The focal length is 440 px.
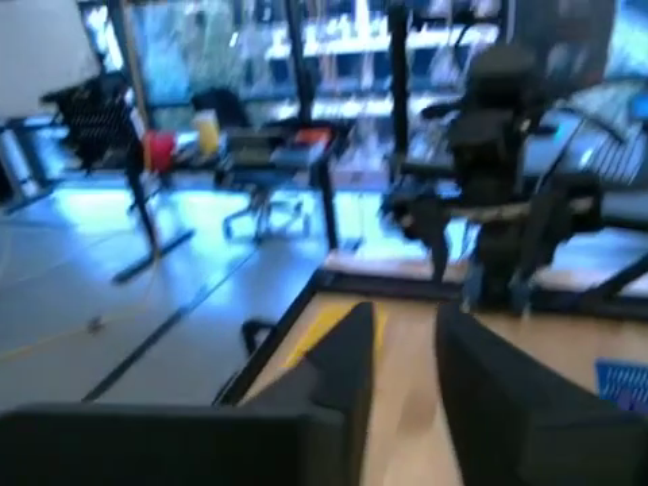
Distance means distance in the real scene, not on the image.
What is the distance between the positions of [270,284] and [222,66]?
2110 millimetres

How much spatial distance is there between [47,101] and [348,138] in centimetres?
161.3

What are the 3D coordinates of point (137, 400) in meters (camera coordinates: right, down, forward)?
(-0.839, 0.712, 2.043)

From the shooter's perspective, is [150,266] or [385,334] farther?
[150,266]

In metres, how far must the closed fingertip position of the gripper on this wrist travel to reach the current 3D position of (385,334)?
0.701

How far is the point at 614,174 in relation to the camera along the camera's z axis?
1059mm

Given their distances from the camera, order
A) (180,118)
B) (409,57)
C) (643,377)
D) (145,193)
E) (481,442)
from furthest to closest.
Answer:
(180,118), (145,193), (409,57), (643,377), (481,442)

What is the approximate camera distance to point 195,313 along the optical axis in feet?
8.594

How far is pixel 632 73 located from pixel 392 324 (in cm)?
315.7

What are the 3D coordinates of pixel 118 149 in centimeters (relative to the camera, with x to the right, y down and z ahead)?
(-111.0, -50.9, 248.1)

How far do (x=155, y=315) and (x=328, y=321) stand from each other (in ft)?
7.118

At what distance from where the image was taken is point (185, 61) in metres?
3.899

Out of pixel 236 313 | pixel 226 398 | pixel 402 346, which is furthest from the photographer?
pixel 236 313

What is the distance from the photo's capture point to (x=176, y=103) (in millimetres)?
4095

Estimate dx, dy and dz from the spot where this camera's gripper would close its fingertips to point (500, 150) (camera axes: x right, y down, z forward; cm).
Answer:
(13.8, -10.3, 27.1)

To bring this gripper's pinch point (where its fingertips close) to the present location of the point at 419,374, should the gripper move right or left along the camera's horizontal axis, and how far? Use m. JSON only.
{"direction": "right", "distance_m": 0.132}

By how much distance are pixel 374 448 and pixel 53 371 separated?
7.544 ft

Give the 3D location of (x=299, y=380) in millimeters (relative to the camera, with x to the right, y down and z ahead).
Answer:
(-4, 21, 67)

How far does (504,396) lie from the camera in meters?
0.061

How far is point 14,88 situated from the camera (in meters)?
3.889

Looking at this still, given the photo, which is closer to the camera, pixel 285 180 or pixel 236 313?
pixel 236 313

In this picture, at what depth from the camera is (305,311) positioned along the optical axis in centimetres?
88.0

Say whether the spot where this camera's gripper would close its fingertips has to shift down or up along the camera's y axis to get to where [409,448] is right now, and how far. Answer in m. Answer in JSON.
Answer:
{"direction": "down", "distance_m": 0.253}

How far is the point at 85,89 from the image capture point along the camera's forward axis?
7.664 feet

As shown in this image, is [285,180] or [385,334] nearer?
[385,334]

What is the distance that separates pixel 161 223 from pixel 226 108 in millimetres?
1283

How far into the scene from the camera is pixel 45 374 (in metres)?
2.320
